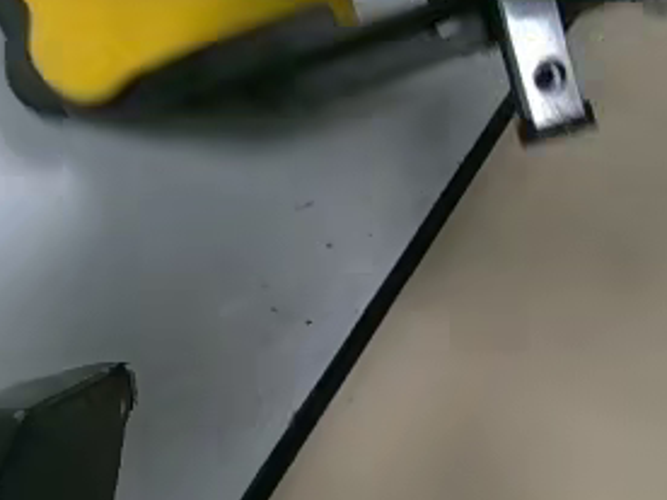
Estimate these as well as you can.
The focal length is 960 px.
[request] In three-dimensional space, how far apart are point <44, 467> and point <303, 47>? Round it.
[reply] 0.12 m.
[request] Which one is less deep in the scene, point <20, 402> or point <491, 42>?
[reply] Point <20, 402>.
[request] Say which is more distant from the camera: point <102, 39> or point <44, 467>.
[reply] Point <102, 39>.
[request] Which object lies further away from the lens, point <245, 18> or point <97, 496>?
[reply] Point <245, 18>.
[request] Straight-line distance, point <491, 42> to point <20, 402>? Round it.
[reply] 0.12 m.
[request] From where this photo was taken, how far away is point <303, 47>? Round it.
[reply] 0.18 m.
